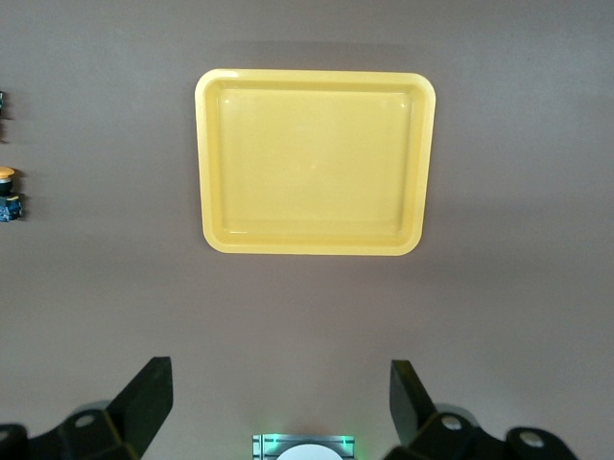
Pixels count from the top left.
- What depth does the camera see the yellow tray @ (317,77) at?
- Around 20.2 in.
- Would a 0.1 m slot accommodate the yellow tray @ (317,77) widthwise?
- No.
